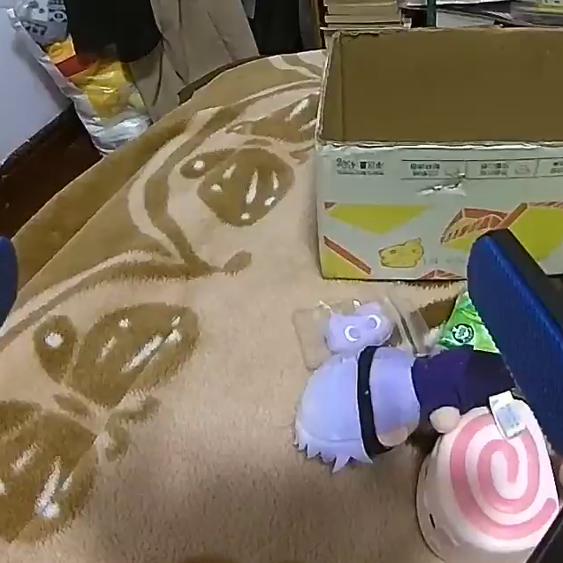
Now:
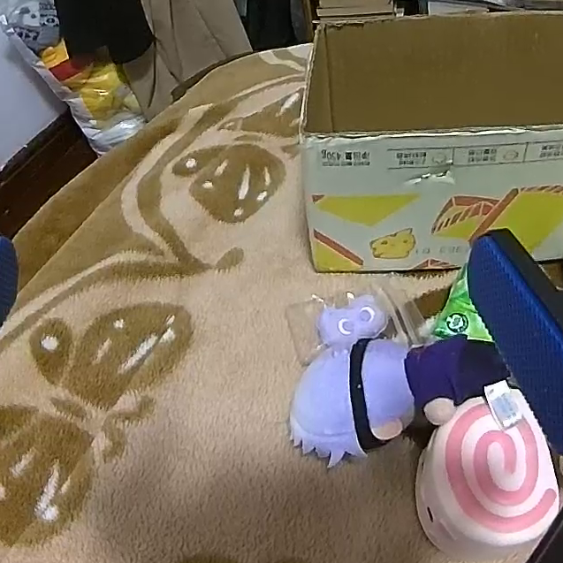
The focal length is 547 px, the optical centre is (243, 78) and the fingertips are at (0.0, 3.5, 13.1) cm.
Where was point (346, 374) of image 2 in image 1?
[354, 380]
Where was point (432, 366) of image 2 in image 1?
[439, 375]
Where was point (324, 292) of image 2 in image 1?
[331, 299]
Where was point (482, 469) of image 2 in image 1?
[485, 478]
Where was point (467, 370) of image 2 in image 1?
[473, 380]
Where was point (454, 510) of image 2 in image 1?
[456, 517]
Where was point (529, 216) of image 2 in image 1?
[536, 230]
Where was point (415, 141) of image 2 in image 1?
[429, 153]
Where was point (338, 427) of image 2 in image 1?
[345, 432]
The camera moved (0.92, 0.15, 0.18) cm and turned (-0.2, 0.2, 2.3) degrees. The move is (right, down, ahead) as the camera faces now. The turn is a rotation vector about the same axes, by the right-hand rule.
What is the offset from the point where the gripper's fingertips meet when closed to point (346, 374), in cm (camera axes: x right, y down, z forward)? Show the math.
Same point in image 1: (354, 380)
Lens distortion: too large to triangulate
Estimated depth ≈ 22.2 cm
Right of the camera ≈ 4.8 cm
Down from the camera ≈ 13.6 cm
Offset = (right, down, depth) - fingertips = (4.8, 13.6, 22.2) - (0.0, 3.5, 13.1) = (4.8, 10.1, 9.1) cm
Is that point where the fingertips would close? no
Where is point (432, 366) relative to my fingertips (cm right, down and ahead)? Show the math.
Same point in image 1: (439, 375)
Lens distortion: too large to triangulate
Estimated depth ≈ 21.2 cm
Right of the camera ≈ 8.6 cm
Down from the camera ≈ 13.0 cm
Offset = (right, down, depth) - fingertips = (8.6, 13.0, 21.2) - (0.0, 3.5, 13.1) = (8.6, 9.5, 8.1) cm
Is that point where the fingertips would close? no
